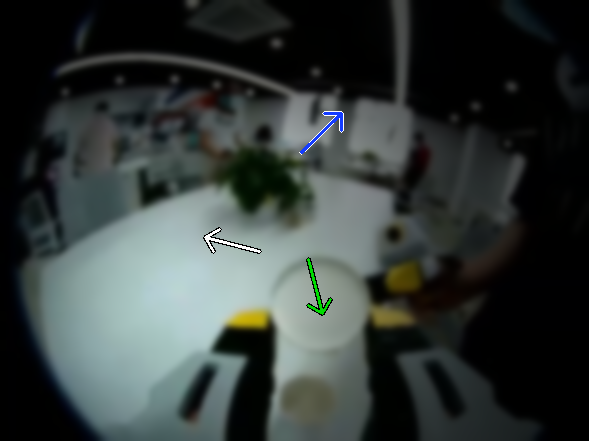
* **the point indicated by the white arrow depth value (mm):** 648
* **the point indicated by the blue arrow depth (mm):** 4698
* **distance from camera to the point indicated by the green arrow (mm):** 93
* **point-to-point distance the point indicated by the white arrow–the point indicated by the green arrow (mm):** 690
